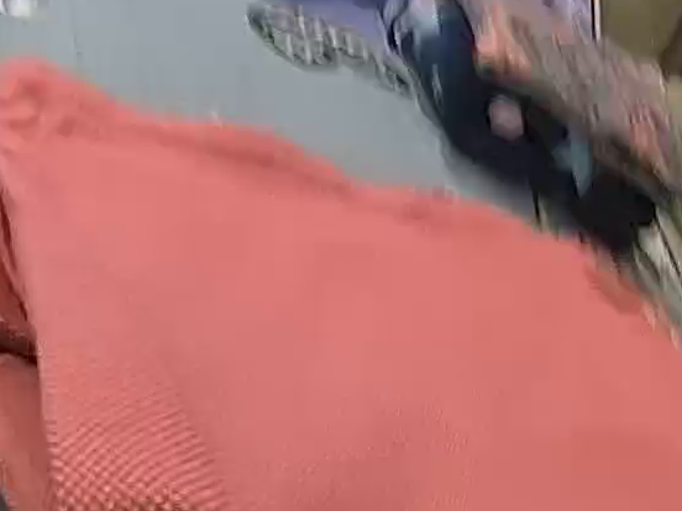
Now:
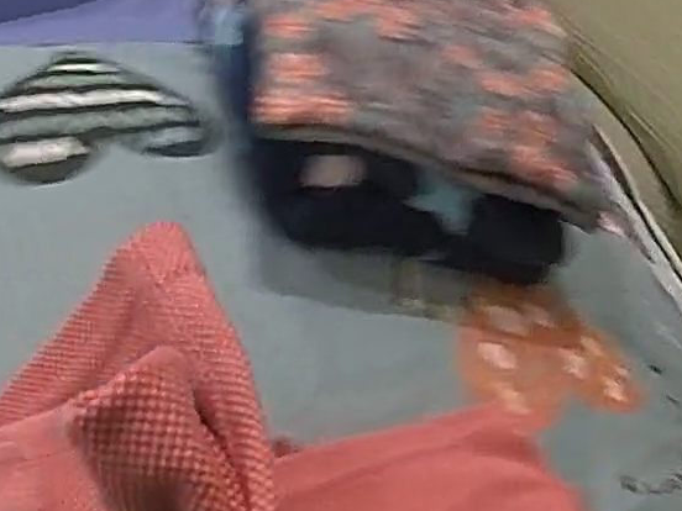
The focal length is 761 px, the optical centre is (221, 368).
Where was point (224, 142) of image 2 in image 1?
[419, 97]
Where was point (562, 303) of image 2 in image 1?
[642, 280]
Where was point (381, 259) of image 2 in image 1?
[525, 196]
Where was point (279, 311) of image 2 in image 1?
[463, 191]
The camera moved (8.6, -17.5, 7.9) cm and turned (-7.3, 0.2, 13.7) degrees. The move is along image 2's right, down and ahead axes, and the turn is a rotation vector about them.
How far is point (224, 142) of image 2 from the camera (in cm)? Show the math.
Same point in image 1: (419, 97)
Lens distortion: too large to triangulate
Depth ≈ 43.1 cm
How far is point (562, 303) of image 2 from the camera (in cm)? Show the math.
Same point in image 1: (642, 280)
Lens distortion: too large to triangulate
Depth ≈ 44.7 cm
